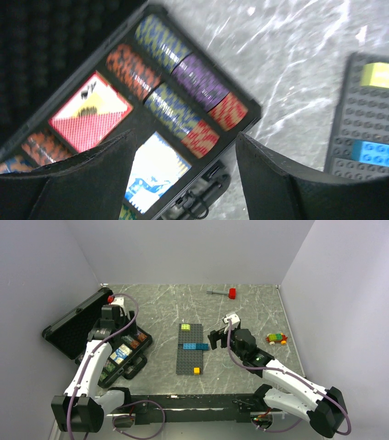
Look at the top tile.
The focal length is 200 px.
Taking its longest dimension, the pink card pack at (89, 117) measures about 9.3 cm.
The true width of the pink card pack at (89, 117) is 6.5 cm.
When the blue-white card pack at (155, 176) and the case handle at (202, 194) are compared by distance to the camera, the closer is the blue-white card pack.
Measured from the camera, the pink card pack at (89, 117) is 25.0 cm away.
